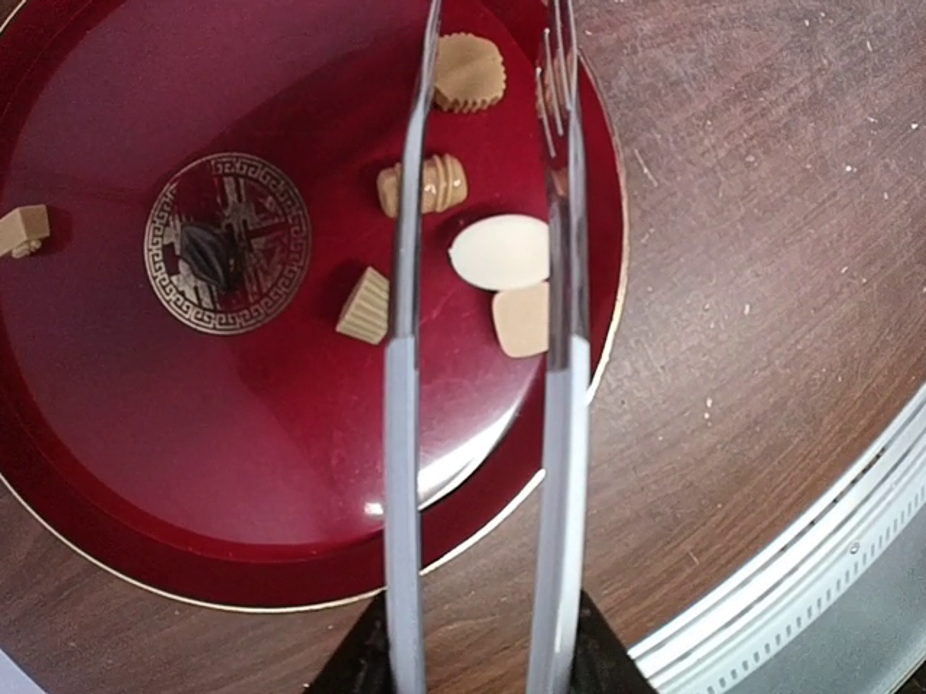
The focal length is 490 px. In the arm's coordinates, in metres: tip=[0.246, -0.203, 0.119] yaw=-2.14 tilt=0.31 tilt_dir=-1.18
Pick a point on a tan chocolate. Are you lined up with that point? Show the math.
Tan chocolate: at (470, 65)
Where the gripper would land: (433, 445)
Offset right in the image ~ 0.012 m
Offset up in the image ~ 0.145 m
Image right, in the arm's axes = (cos(yaw), sin(yaw)) = (cos(-2.14), sin(-2.14)) = (-0.539, -0.842)
Image up, in the arm's axes = (-sin(yaw), cos(yaw)) = (0.842, -0.539)
Move = offset right * image right + offset up * image up = 0.012 * (-0.539, -0.842) + 0.145 * (0.842, -0.539) = (0.116, -0.088) m
Goal = tip + move = (0.246, -0.203) + (0.116, -0.088) = (0.362, -0.291) m
Distance to move = sqrt(0.116**2 + (-0.088)**2) = 0.146 m
Lined up (within 0.02 m)? 0.146 >= 0.02, so no
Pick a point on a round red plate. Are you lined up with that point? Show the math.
Round red plate: at (200, 461)
Where the gripper would land: (433, 445)
Offset right in the image ~ -0.102 m
Offset up in the image ~ -0.006 m
Image right, in the arm's axes = (cos(yaw), sin(yaw)) = (cos(-2.14), sin(-2.14)) = (-0.539, -0.842)
Image up, in the arm's axes = (-sin(yaw), cos(yaw)) = (0.842, -0.539)
Move = offset right * image right + offset up * image up = -0.102 * (-0.539, -0.842) + (-0.006) * (0.842, -0.539) = (0.050, 0.089) m
Goal = tip + move = (0.246, -0.203) + (0.050, 0.089) = (0.296, -0.114) m
Distance to move = sqrt(0.050**2 + 0.089**2) = 0.102 m
Lined up (within 0.02 m)? 0.102 >= 0.02, so no
